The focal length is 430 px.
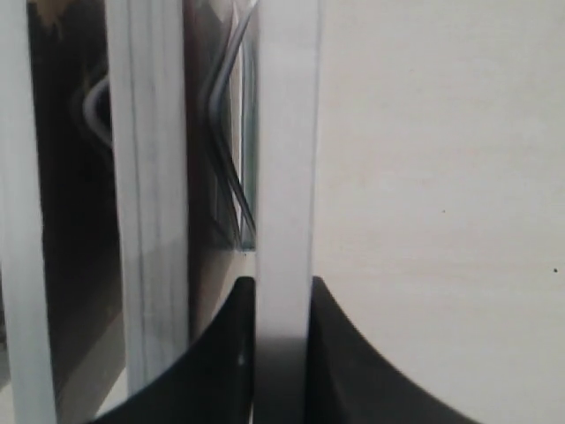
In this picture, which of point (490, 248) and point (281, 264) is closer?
point (281, 264)

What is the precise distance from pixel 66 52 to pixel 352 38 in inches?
8.64

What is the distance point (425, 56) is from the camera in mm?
293

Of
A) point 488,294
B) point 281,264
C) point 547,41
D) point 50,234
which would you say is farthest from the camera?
point 488,294

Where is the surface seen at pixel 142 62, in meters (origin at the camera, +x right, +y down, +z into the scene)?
(-0.030, -0.029, 0.096)

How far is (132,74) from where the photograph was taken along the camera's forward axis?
3.80 inches

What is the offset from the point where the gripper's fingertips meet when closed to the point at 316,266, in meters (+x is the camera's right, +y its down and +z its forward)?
(0.026, 0.021, 0.198)

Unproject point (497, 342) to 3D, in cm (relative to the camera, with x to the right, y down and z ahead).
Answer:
(15.7, 10.7, 31.8)

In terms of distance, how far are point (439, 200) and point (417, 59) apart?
9.7 centimetres

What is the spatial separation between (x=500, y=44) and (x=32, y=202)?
0.959 ft

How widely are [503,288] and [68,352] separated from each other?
290mm

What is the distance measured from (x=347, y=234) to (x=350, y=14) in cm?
15.0

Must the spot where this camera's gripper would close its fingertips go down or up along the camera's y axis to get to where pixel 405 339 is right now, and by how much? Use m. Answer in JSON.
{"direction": "down", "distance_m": 0.075}

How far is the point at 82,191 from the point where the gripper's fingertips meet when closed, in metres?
0.07

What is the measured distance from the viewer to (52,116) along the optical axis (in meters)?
0.11

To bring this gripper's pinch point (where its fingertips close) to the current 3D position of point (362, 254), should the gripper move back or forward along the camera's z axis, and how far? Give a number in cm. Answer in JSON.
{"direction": "forward", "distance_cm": 19.5}

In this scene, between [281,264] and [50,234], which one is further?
[50,234]

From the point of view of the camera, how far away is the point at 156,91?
9.7 cm

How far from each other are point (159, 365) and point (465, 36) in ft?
0.91

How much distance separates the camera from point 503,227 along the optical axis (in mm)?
306

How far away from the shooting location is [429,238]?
31.0 cm

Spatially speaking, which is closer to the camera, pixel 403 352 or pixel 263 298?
pixel 263 298

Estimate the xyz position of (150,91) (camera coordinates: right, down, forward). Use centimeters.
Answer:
(-2.9, -2.3, 9.7)

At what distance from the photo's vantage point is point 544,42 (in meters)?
0.29

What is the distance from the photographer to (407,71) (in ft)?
0.97

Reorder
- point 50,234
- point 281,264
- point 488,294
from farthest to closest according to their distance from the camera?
point 488,294 > point 50,234 > point 281,264

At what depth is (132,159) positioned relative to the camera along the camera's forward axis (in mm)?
99
